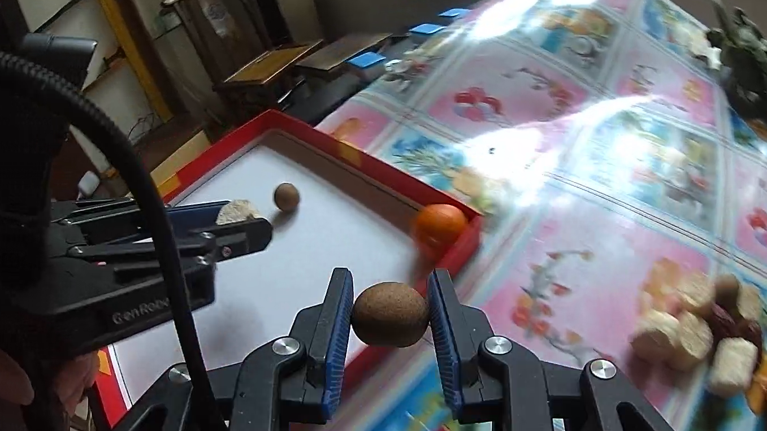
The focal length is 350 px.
object width the orange at 438,225 (meters): 0.032
further back: the orange at 438,225 or the small brown round fruit at 388,312: orange
